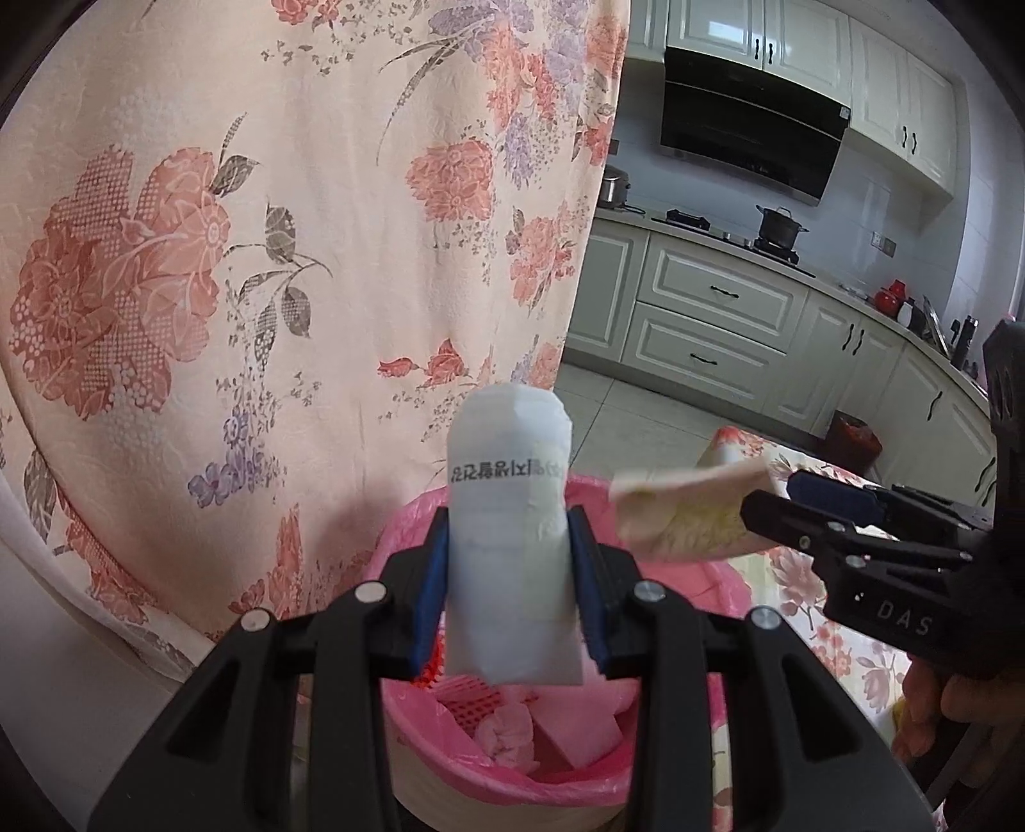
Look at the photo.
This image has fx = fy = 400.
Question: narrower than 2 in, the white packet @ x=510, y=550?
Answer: yes

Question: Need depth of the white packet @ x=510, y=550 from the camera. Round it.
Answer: around 4 in

